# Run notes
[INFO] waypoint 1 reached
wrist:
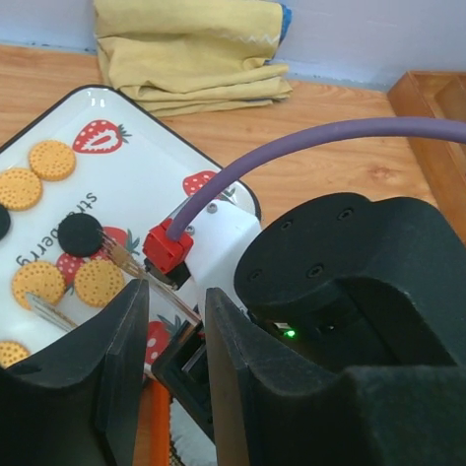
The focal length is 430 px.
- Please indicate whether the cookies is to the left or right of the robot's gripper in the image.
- Left
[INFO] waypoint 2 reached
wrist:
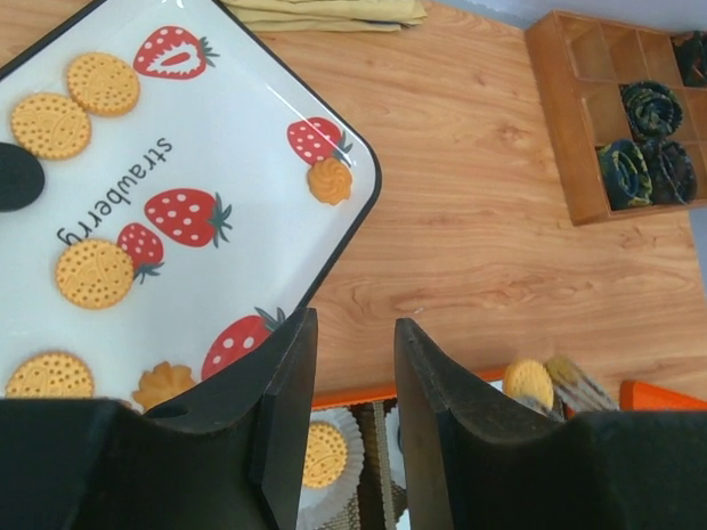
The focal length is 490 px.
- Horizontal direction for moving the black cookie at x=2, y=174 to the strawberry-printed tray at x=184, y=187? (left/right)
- Right
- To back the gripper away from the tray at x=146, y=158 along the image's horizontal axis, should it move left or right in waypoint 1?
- Right
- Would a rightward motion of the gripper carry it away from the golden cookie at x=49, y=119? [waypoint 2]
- Yes
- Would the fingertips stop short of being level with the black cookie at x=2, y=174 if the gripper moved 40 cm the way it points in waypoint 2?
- No
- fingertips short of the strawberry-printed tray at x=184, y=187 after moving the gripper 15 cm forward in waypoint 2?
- Yes
